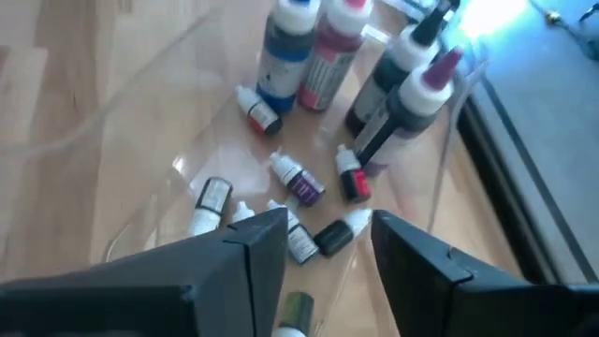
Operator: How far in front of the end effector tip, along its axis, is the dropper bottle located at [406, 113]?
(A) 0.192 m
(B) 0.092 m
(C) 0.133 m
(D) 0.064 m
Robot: B
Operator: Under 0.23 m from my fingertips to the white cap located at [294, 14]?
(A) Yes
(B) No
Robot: A
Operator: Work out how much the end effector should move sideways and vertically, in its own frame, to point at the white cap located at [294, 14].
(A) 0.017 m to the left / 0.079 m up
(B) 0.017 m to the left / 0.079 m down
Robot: A
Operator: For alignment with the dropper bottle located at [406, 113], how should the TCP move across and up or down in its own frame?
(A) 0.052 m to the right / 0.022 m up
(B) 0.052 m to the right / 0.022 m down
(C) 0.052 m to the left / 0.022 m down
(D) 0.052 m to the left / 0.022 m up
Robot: A
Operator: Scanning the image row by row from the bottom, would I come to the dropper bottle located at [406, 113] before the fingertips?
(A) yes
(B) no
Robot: B
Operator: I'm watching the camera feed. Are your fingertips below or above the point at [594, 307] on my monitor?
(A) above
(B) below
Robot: A
